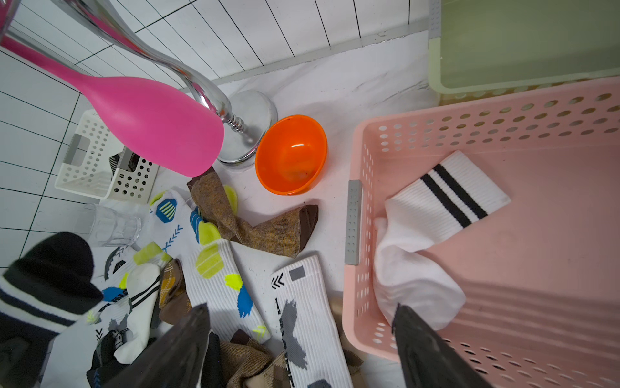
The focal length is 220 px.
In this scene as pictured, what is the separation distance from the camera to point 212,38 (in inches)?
17.40

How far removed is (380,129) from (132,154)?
0.501 metres

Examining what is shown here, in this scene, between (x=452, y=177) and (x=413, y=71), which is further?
(x=413, y=71)

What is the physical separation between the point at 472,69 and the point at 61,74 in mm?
425

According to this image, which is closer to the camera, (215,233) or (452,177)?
(452,177)

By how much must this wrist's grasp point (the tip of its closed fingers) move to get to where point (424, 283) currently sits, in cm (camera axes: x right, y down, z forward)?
(13.3, 4.0, 14.0)

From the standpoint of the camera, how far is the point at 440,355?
0.216ft

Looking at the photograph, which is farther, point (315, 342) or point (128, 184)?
point (128, 184)

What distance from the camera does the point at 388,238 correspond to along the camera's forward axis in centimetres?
22.9

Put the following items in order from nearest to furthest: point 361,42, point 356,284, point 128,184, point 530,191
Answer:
point 356,284 < point 530,191 < point 361,42 < point 128,184

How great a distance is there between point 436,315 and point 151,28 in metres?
0.652

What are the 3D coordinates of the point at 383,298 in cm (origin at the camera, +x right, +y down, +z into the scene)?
(9.5, 11.2, 24.9)

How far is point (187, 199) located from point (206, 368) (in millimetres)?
293

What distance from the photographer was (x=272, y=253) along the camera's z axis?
0.339 meters

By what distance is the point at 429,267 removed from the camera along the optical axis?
0.234 m

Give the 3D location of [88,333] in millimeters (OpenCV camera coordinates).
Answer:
(-474, 292, 483)

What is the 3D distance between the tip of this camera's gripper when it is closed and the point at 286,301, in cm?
21.7

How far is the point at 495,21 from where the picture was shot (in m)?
0.279

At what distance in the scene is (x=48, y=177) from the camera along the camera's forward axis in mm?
566

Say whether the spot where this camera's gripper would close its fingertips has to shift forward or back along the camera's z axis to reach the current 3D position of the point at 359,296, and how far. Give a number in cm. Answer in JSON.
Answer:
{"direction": "forward", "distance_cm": 11.7}

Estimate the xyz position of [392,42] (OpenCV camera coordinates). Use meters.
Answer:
(0.145, -0.222, 0.342)

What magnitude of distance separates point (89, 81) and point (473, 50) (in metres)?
0.423

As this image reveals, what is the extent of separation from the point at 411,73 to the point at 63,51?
791 millimetres

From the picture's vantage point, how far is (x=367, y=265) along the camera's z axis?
0.812ft

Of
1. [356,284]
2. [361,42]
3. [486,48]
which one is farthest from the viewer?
[361,42]

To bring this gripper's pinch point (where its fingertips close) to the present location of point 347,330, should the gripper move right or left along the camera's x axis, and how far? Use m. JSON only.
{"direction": "right", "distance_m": 0.041}

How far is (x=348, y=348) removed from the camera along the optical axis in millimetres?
253
